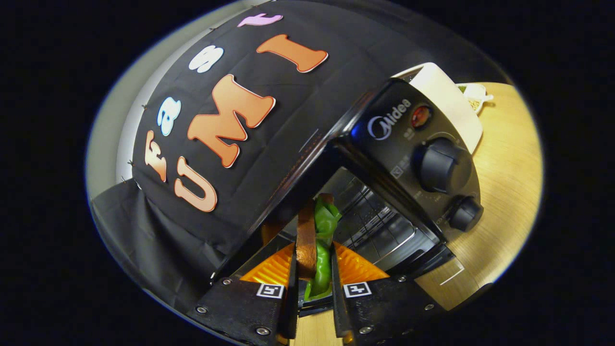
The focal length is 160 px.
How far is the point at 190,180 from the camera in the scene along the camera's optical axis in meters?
0.59

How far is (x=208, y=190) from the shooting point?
23.80 inches

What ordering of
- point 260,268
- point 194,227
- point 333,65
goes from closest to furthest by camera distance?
1. point 260,268
2. point 333,65
3. point 194,227

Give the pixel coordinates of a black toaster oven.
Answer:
[413, 158]

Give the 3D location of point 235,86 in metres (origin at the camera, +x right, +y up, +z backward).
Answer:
(-0.293, 0.402, -0.440)

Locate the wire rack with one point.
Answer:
(384, 230)

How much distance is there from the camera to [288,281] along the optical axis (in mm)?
75

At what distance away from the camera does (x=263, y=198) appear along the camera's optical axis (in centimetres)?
61.2

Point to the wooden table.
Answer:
(504, 192)

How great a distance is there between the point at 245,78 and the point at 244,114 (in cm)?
17.1

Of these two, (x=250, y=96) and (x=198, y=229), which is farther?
(x=198, y=229)

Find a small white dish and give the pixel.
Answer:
[475,93]

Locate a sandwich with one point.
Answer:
(314, 230)

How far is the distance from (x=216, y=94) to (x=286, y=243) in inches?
25.38

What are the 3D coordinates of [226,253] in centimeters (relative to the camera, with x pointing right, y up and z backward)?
(-53.0, -52.2, -75.8)

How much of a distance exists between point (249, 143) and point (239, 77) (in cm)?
31.9

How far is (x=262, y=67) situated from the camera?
41.7cm

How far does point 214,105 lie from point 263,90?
21.4 cm

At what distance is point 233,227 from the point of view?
68.0 centimetres

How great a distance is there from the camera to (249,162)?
0.56 m

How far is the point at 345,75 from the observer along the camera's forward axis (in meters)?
0.43

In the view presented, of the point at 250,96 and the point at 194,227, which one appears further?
the point at 194,227
